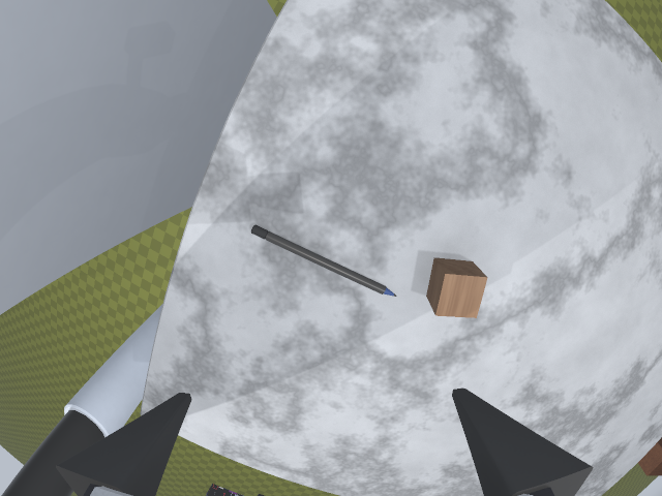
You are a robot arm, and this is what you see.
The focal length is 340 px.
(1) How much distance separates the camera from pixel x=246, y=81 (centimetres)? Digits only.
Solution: 23.7
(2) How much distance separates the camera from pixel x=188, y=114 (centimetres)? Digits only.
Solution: 73.4
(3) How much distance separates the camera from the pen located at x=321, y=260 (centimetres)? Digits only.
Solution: 27.2
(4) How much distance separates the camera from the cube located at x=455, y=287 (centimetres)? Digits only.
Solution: 24.4
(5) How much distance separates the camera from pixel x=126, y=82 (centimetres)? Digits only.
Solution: 44.7
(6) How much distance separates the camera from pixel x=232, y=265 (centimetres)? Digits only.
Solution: 28.6
